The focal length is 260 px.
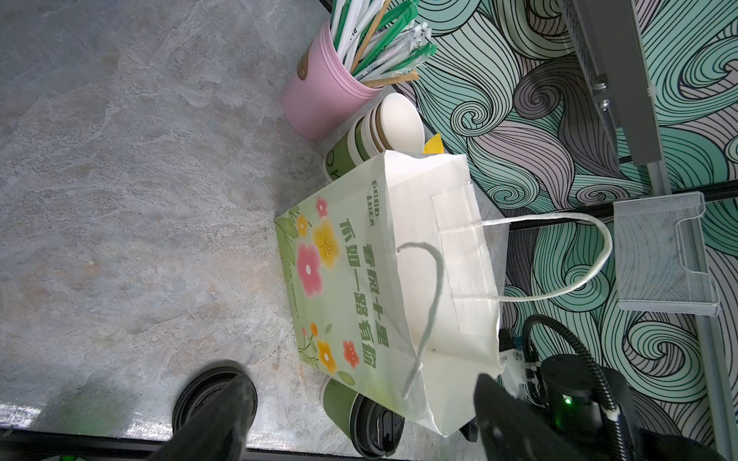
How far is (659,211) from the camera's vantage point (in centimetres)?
63.6

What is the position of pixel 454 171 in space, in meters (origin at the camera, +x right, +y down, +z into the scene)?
(0.094, -0.062, 0.268)

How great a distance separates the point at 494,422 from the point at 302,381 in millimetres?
376

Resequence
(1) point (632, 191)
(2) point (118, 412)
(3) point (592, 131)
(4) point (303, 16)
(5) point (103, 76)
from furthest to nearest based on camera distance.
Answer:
(1) point (632, 191) > (3) point (592, 131) > (4) point (303, 16) > (5) point (103, 76) > (2) point (118, 412)

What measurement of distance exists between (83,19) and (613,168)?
107.1cm

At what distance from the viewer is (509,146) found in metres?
0.736

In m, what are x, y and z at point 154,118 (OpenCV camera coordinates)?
(-0.262, -0.138, 0.324)

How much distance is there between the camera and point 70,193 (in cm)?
27.1

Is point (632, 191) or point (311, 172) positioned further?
point (632, 191)

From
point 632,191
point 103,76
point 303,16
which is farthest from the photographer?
point 632,191

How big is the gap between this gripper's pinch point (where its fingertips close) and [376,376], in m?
0.158

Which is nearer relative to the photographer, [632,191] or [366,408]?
[366,408]

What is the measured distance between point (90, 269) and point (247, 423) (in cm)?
31.0

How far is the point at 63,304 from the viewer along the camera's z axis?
0.846 ft

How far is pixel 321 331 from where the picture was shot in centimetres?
31.6

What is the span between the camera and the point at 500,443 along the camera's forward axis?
3.14 inches

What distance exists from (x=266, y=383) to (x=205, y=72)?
422 millimetres

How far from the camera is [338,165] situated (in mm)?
426

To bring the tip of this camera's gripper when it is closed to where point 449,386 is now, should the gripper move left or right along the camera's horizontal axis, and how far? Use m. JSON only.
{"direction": "right", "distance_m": 0.082}

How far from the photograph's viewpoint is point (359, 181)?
21.8cm

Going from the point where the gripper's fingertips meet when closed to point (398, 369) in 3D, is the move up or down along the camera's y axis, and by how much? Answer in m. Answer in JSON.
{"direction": "down", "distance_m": 0.050}

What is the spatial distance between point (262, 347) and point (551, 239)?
0.955 meters

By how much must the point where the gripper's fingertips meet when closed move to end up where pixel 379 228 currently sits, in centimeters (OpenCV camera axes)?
(1.2, -5.5, 10.7)

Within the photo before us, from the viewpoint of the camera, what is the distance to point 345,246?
0.248 metres

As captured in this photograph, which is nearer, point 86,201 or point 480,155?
point 86,201

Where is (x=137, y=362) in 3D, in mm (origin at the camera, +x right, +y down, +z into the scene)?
(-251, 132, 286)

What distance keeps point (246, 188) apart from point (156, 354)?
0.725 ft
